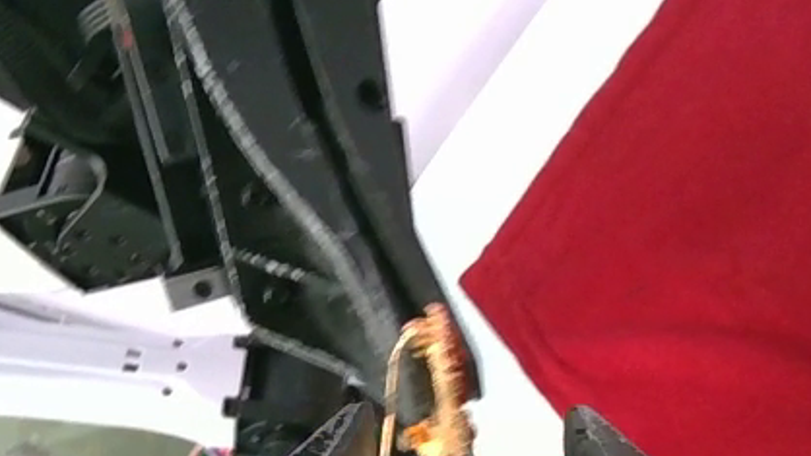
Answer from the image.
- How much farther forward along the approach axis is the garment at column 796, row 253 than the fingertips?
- 7.1 inches.
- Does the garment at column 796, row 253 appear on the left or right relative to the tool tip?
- Confirmed: right.
